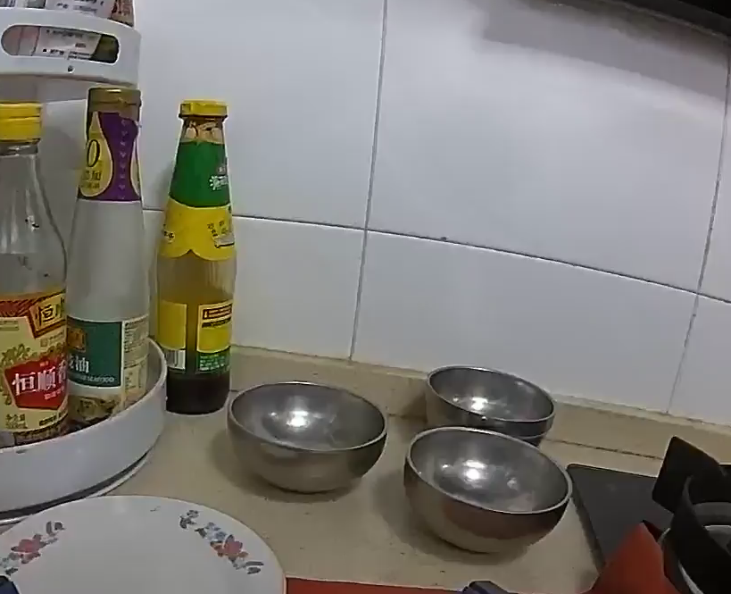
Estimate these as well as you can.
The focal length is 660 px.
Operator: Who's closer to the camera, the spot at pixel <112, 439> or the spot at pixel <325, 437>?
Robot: The spot at pixel <112, 439> is closer.
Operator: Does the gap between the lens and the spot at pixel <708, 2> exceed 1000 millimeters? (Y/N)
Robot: N
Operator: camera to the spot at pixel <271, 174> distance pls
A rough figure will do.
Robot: The spot at pixel <271, 174> sits about 580 millimeters away.
